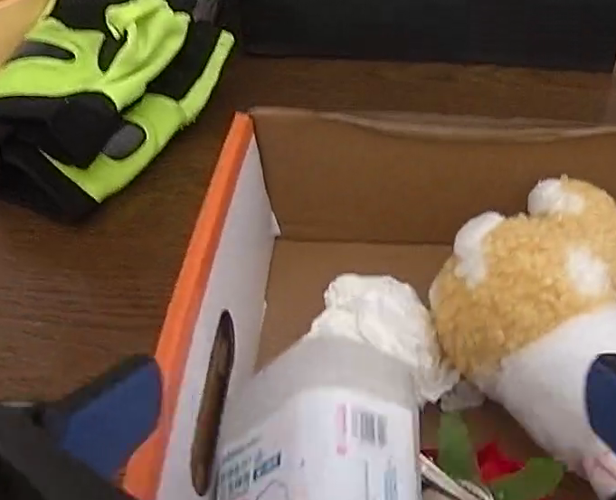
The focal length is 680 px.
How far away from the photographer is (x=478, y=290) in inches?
8.45

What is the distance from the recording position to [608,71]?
1.347ft

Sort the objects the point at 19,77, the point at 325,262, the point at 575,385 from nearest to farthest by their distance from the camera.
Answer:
the point at 575,385
the point at 325,262
the point at 19,77

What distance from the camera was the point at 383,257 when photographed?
303 mm

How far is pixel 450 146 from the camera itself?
0.876ft

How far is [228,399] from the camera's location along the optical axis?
9.17 inches

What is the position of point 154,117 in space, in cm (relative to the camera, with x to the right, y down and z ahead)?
(-8.4, -7.0, 35.3)

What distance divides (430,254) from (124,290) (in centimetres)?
14.1

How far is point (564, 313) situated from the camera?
0.667 feet

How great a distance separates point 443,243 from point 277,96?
0.524 ft

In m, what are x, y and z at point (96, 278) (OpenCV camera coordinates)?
(-0.100, 0.014, 0.309)

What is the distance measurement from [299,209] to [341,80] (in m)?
0.146

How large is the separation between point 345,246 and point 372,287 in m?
0.056

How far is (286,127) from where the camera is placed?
27.0cm

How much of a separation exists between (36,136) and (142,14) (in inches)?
3.38

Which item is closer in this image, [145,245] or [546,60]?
[145,245]

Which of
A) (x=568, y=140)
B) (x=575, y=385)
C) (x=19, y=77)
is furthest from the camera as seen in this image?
(x=19, y=77)

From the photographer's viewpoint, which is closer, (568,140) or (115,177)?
(568,140)

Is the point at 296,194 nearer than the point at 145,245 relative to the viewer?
Yes

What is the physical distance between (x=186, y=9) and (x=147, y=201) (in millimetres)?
111

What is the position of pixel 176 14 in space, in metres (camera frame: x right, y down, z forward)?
(-0.074, -0.128, 0.354)

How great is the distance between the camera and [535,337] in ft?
0.671

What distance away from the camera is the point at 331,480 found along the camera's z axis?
169mm
